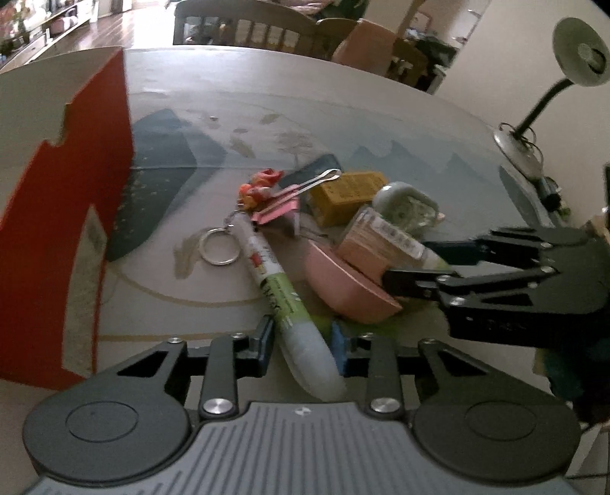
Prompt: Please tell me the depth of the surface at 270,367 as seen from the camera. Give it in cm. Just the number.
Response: 16.9

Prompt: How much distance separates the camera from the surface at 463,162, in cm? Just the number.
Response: 39.6

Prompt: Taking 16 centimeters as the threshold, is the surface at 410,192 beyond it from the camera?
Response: yep

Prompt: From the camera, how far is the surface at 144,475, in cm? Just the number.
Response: 3.4

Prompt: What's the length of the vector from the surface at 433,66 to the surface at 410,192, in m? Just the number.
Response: 3.508

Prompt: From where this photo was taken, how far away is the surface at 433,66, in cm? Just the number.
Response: 256.9

